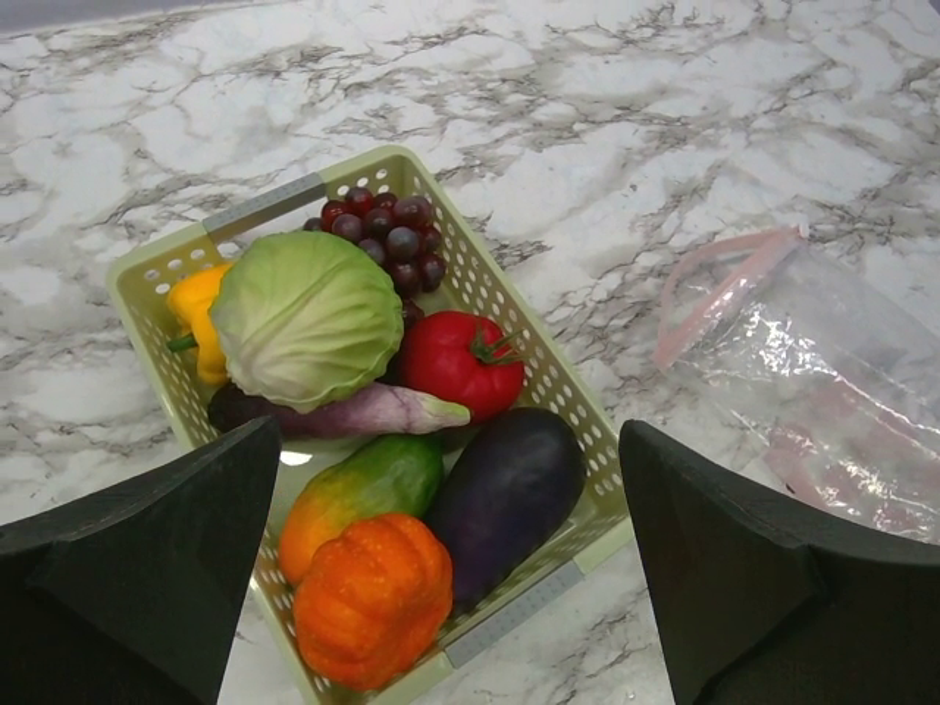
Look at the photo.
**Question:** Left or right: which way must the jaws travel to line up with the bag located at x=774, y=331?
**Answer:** right

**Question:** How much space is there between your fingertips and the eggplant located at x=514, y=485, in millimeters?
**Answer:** 184 mm

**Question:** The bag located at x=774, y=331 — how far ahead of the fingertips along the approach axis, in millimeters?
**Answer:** 235 mm

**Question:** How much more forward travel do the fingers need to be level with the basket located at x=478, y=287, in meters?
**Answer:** 0.207 m

